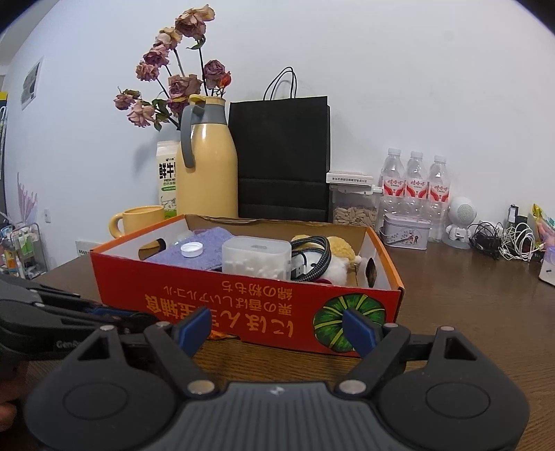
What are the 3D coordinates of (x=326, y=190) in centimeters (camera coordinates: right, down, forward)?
(10.7, -13.3, 56.1)

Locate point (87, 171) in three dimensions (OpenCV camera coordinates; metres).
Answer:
(-0.871, -0.359, 0.902)

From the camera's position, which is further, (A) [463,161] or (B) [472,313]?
(A) [463,161]

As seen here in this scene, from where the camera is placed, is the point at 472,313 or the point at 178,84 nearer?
the point at 472,313

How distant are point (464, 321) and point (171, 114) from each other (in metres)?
0.799

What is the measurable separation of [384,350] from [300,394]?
0.035 meters

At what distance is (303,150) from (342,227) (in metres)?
0.250

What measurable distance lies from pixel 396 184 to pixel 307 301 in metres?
0.501

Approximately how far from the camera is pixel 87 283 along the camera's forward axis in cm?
32.4

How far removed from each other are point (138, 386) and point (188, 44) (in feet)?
3.164

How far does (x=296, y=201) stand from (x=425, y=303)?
1.233 feet

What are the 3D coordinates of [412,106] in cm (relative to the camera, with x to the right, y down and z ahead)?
(35.4, -38.1, 53.8)

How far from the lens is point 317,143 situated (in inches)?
21.00

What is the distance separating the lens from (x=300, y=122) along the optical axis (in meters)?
0.534

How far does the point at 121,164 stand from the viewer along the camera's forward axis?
837 mm

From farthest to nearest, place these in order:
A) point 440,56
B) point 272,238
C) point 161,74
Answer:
1. point 161,74
2. point 440,56
3. point 272,238

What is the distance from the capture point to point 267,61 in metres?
0.598

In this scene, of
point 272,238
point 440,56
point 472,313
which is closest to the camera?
point 472,313

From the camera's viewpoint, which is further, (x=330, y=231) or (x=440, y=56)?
(x=440, y=56)

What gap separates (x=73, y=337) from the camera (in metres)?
0.101

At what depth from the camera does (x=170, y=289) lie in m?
0.227

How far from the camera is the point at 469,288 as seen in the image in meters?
0.335

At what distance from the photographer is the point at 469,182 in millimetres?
551
